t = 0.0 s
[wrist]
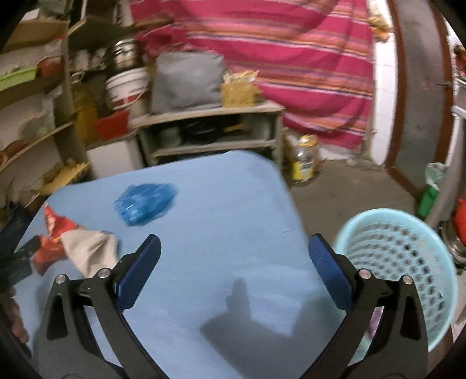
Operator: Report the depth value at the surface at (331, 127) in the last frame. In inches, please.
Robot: approximately 48.4 in
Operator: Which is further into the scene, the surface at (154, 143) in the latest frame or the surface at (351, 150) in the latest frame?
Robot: the surface at (351, 150) in the latest frame
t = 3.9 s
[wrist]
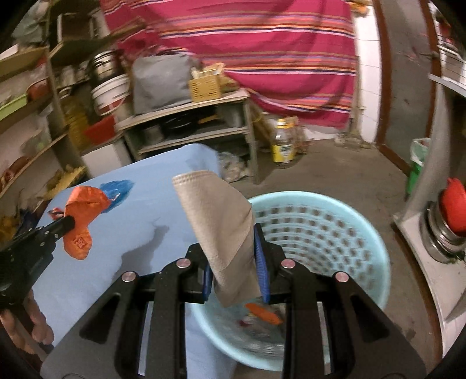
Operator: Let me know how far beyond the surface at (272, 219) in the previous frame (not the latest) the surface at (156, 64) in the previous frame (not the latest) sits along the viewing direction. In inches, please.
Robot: approximately 20.6 in
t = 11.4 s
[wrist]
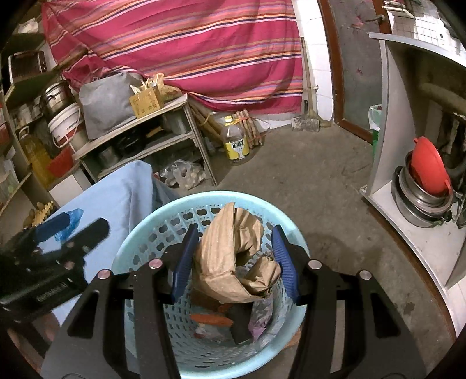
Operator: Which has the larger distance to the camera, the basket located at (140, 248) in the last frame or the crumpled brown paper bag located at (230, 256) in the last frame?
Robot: the basket
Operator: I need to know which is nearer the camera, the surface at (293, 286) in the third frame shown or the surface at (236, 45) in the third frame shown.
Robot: the surface at (293, 286) in the third frame shown
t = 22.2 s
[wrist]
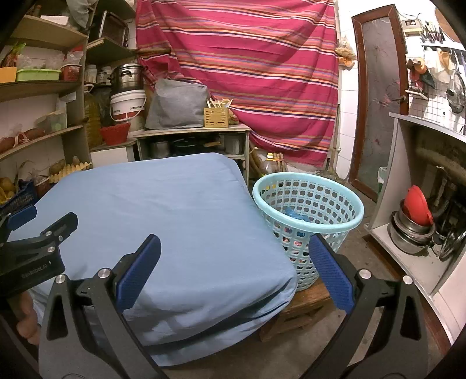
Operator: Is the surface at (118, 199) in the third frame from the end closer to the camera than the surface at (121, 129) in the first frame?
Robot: yes
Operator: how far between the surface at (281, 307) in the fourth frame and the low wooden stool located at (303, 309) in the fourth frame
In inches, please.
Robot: approximately 8.9 in
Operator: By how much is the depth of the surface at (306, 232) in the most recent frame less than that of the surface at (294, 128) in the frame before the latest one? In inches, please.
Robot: 47.6 in
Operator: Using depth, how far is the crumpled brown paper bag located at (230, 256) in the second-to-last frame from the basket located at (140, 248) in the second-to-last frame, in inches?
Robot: approximately 8.5 in
